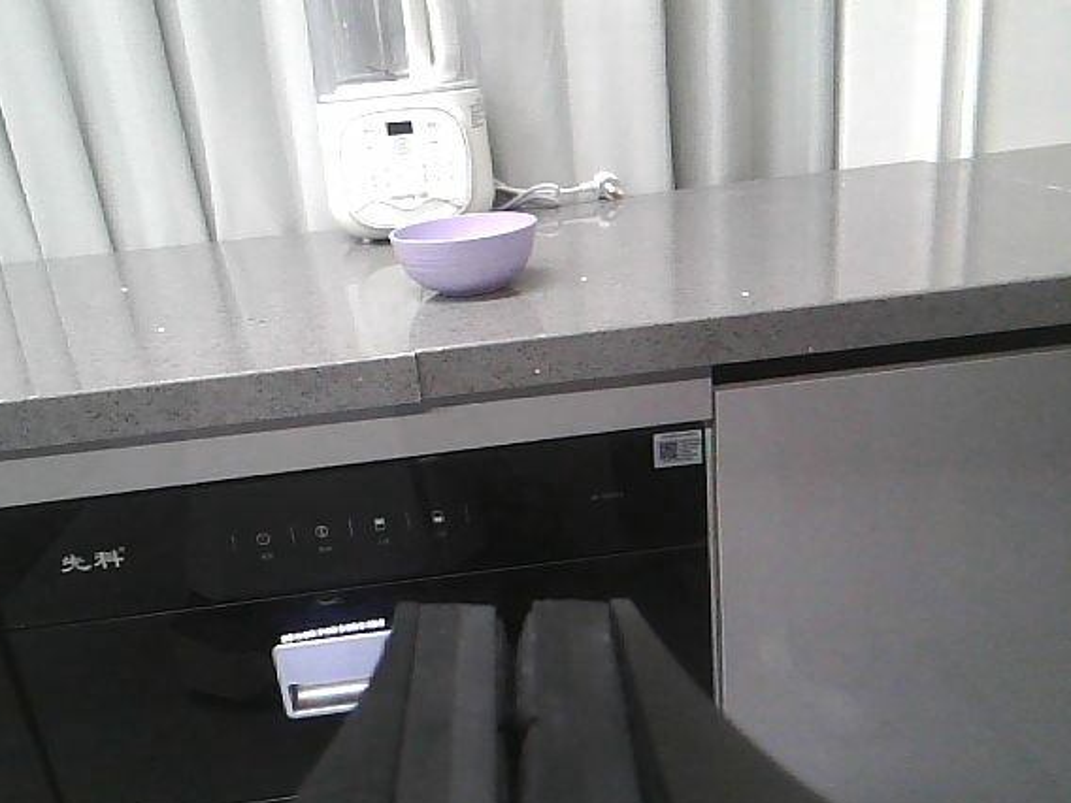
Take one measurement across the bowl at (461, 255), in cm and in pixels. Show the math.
Physical size ≈ 11.6 cm
Edges: (402, 265), (533, 244)
Apparent size = √((533 - 402)² + (265 - 244)²) = 133 px
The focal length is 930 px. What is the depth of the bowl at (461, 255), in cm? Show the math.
Distance from the camera = focal length · physical size / apparent size = 930 · 11.6 / 133 = 81.1 cm
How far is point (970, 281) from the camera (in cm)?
72.1
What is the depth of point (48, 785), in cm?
83.0
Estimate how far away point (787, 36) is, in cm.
126.7
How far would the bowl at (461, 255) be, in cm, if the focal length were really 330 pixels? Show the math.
Distance from the camera = focal length · physical size / apparent size = 330 · 11.6 / 133 = 28.8 cm
